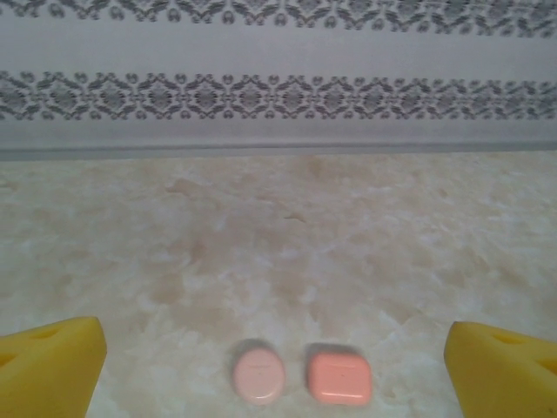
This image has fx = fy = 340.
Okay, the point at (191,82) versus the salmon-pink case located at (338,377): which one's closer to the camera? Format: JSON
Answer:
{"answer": "salmon-pink case located at (338,377)"}
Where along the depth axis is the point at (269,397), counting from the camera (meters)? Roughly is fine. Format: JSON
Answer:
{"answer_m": 0.30}
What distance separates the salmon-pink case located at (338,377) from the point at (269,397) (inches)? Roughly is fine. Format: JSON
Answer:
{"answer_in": 3}
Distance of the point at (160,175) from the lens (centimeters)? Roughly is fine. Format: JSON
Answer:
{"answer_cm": 46}
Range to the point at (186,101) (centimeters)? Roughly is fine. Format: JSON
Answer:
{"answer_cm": 46}
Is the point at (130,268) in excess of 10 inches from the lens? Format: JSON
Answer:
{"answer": true}
